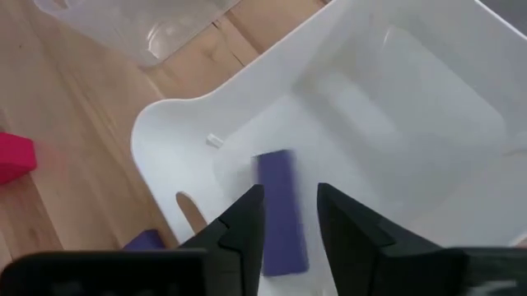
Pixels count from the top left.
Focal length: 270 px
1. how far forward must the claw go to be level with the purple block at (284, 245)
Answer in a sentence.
Only counting the approach direction, the purple block at (284, 245) is forward of the fingertip plane by 0.038 metres.
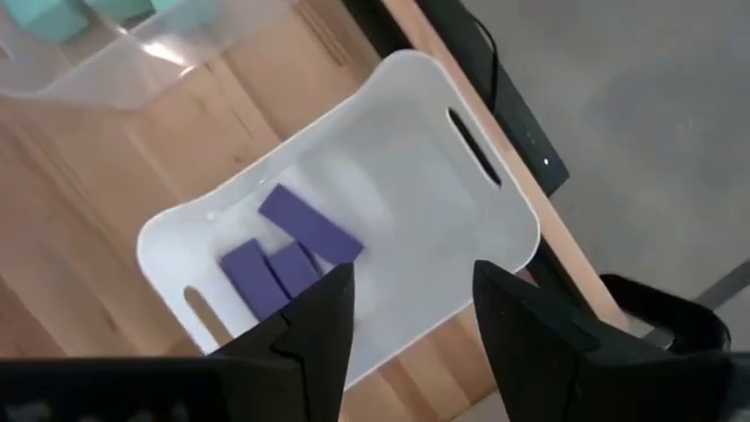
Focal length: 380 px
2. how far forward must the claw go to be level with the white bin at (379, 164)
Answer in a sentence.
Only counting the approach direction, the white bin at (379, 164) is forward of the fingertip plane by 0.179 metres.
